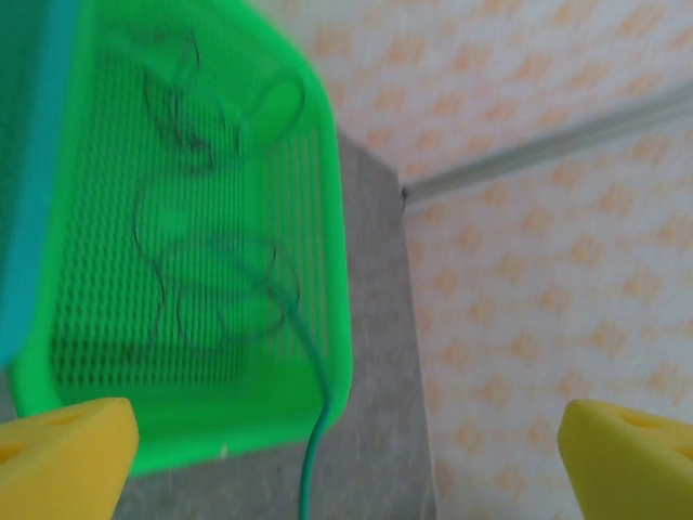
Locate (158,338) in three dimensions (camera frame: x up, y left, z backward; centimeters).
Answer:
(-6.2, 14.6, -33.9)

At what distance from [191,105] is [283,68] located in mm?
101

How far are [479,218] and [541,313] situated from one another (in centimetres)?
21.2

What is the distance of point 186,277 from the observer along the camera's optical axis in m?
0.373

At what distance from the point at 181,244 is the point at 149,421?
0.520ft

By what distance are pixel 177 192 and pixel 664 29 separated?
0.619 metres

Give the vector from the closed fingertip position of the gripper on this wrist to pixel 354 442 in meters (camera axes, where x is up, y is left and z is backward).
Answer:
(-0.192, -0.016, -0.438)

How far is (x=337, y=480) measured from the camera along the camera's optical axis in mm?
488

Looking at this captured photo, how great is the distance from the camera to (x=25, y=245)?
19.0 centimetres

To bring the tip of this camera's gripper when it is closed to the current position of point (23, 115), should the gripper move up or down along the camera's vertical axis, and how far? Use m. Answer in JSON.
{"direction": "up", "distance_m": 0.107}

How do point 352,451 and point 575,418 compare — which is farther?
point 352,451

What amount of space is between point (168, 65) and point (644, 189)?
699 mm

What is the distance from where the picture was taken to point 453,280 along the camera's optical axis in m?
0.824

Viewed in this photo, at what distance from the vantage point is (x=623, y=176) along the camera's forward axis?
27.06 inches

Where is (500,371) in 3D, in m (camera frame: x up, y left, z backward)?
(-0.192, -0.278, -0.739)

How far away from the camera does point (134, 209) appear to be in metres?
0.347

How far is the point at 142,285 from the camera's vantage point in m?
0.338

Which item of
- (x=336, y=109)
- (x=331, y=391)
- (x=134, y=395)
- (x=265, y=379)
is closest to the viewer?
(x=134, y=395)

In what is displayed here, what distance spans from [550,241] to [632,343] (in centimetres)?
20.2

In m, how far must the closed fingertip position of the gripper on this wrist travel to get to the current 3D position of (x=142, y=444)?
0.179

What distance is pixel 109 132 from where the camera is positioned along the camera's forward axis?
13.51 inches

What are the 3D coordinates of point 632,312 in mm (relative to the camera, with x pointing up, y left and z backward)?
(-79, -446, -644)

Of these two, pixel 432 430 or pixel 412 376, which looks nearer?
pixel 412 376

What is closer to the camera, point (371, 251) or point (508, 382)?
point (371, 251)

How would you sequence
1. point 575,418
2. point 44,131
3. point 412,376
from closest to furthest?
point 575,418
point 44,131
point 412,376

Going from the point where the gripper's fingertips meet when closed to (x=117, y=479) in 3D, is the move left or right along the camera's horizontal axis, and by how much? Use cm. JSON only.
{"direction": "left", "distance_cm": 4.8}

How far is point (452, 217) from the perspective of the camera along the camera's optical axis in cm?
85.1
